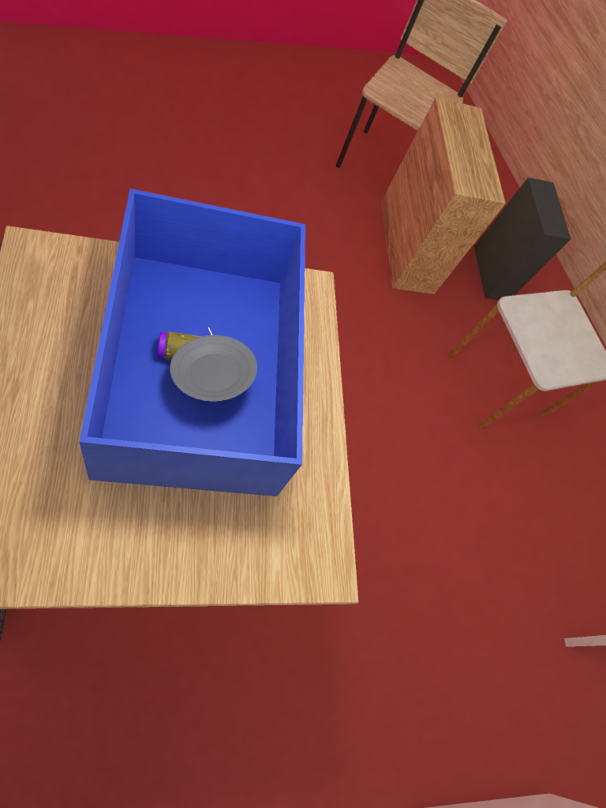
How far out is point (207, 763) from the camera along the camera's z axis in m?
1.770

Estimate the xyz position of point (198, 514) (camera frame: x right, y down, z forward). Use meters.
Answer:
(-0.222, 0.234, 1.188)

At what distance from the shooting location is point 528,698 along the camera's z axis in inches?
83.61

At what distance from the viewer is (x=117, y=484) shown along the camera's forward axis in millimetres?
1170

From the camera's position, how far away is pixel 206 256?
141.1 cm

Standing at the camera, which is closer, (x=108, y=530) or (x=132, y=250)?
(x=108, y=530)

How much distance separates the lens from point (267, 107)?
315.3 cm

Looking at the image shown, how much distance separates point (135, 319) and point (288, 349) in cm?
38.4

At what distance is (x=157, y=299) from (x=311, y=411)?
1.544ft

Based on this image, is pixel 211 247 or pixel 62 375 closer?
pixel 62 375

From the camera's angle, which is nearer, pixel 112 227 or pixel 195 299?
pixel 195 299

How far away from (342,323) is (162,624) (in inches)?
59.36

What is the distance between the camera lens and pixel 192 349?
1.269 m

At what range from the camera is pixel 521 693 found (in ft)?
6.973

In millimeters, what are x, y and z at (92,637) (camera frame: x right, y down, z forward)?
(-691, 766, 1834)

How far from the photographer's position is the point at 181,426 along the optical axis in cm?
125.8

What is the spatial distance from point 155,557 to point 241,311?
64.1cm
